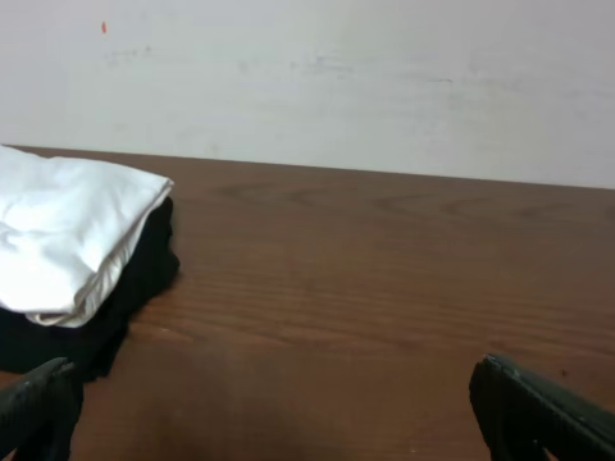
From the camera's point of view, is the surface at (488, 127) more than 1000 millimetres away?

no

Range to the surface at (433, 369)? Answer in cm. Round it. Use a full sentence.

The distance between the lens and the surface at (433, 369) is 32 centimetres.

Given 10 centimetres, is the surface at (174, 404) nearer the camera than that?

no

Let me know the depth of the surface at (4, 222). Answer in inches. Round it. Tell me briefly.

The surface at (4, 222) is at a depth of 11 inches.

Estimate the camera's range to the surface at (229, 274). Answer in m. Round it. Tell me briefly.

The depth of the surface at (229, 274) is 0.38 metres.

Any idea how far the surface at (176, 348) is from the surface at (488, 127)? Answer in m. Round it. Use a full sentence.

The segment joining the surface at (176, 348) and the surface at (488, 127) has a length of 0.53 metres.

